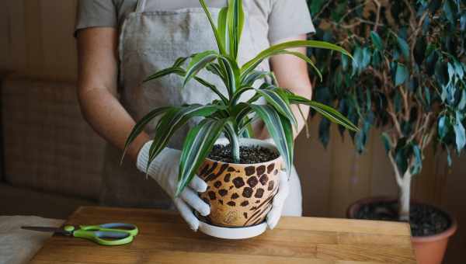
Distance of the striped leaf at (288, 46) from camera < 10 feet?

Yes

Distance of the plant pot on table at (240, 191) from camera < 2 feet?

No

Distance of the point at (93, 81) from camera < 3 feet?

No

